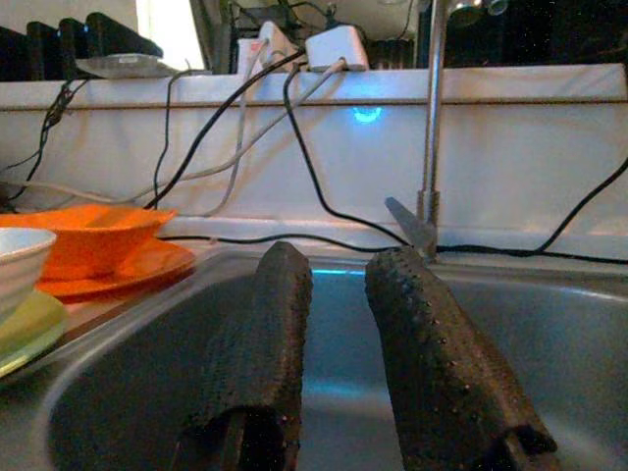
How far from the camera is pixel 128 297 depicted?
1.158ft

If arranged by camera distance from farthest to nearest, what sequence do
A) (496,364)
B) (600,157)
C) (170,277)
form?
(600,157)
(170,277)
(496,364)

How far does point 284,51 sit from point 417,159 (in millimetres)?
232

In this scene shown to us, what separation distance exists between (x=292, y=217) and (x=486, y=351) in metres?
0.50

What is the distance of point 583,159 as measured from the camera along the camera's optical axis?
1.560ft

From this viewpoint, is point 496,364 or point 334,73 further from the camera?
point 334,73

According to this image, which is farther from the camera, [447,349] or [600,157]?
[600,157]

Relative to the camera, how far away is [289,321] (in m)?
0.07

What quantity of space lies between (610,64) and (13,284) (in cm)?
57.4

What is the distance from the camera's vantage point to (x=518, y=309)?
42.4cm

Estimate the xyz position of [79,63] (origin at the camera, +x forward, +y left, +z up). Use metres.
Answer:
(0.527, 0.313, 0.219)

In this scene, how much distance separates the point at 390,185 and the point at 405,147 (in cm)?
5.2

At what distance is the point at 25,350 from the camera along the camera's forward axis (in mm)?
209

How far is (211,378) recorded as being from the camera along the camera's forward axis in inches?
2.39

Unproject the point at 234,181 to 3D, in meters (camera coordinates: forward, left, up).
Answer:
(0.552, 0.111, 0.065)

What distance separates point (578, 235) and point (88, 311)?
0.55 metres

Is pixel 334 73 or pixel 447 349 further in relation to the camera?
pixel 334 73

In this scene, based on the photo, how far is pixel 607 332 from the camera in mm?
383

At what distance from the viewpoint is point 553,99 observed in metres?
0.45

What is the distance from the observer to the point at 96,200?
24.03 inches

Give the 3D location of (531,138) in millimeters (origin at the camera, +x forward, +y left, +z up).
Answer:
(483, -267, 108)

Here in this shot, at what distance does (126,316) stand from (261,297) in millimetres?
291

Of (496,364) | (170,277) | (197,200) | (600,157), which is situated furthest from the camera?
(197,200)
